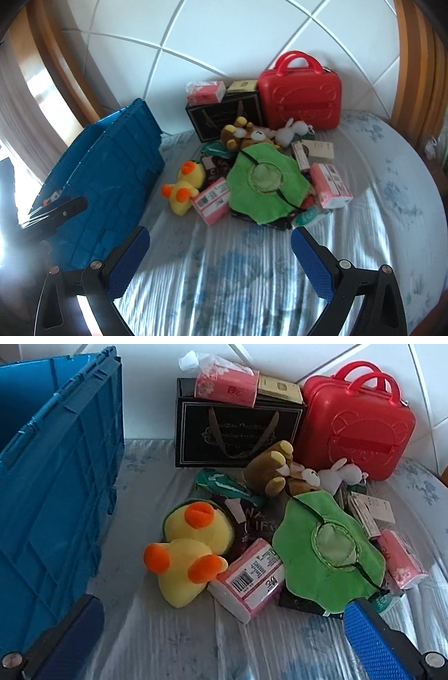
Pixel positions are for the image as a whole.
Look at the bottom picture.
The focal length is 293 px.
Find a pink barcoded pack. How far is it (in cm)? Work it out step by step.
Location: (251, 581)
Edges: (224, 608), (278, 557)
Apparent span = √((278 - 224)² + (608 - 557)²) = 74 px
Real span ≈ 11.6 cm
Distance from the camera = focal length × real span / apparent span = 293 × 11.6 / 74 = 45.9 cm
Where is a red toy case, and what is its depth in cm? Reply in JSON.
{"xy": [359, 430], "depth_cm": 59.8}
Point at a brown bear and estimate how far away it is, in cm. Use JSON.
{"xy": [272, 473], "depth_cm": 51.6}
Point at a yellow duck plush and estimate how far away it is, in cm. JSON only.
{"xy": [192, 554], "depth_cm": 41.6}
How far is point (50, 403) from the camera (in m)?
0.240
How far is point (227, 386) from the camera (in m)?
0.512
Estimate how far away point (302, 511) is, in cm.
49.3
